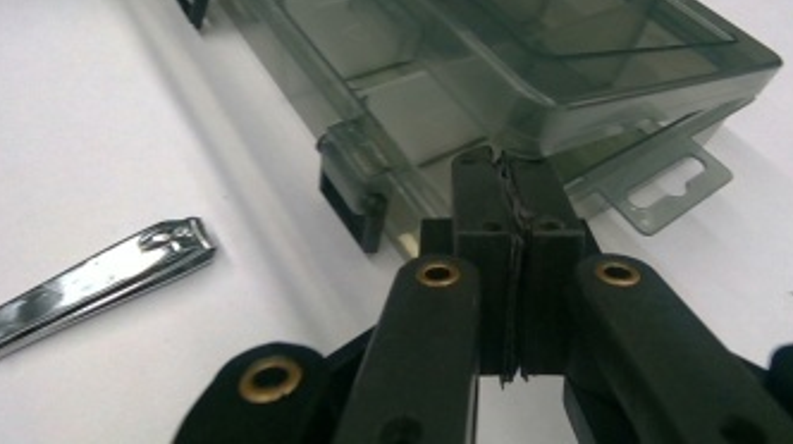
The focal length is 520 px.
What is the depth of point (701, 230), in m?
0.178
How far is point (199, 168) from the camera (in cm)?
16.0
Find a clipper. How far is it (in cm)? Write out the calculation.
Location: (77, 290)
Edges: (64, 274), (86, 316)
Size in pixels = √((86 − 64)² + (316 − 274)²) = 47 px
Actual size ≈ 1.2 cm
Depth = focal length × actual size / size in pixels = 520 × 1.2 / 47 = 13.3 cm
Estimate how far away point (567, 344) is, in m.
0.077
